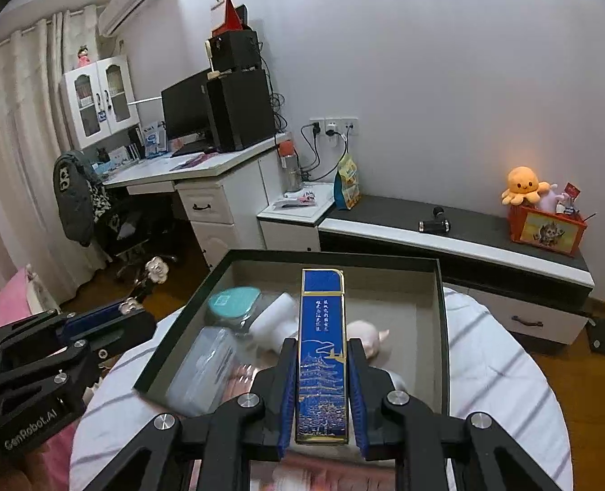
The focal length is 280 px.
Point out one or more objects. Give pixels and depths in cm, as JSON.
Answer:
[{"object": "blue case", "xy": [322, 357], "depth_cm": 10.3}]

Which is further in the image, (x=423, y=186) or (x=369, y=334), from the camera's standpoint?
(x=423, y=186)

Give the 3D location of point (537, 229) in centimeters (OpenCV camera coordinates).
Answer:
(89.6, -9.5, 79.0)

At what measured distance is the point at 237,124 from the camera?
1132 mm

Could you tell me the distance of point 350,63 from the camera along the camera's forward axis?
1.037 metres

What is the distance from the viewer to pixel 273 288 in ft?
1.245

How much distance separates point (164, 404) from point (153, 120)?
7.505 ft

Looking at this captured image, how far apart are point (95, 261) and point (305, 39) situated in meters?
2.340

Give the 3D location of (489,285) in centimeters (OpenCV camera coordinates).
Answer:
(69.4, 13.2, 85.7)

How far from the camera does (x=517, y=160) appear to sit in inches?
34.50

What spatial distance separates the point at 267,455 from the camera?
5.9 cm

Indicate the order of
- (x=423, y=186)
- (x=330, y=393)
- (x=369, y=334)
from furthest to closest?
(x=423, y=186) → (x=369, y=334) → (x=330, y=393)

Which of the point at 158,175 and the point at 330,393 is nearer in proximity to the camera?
the point at 330,393

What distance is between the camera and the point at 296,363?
0.101m

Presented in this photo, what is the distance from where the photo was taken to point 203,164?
1.109m

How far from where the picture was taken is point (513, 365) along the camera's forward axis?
21.1 cm

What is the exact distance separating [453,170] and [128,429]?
1328 millimetres

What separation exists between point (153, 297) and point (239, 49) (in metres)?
1.489
